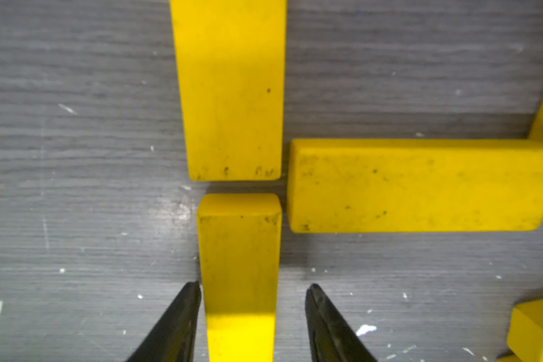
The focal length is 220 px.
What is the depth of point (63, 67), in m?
0.068
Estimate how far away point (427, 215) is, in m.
0.072
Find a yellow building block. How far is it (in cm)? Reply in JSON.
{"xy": [239, 221], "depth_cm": 7.1}
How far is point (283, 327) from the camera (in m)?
0.110
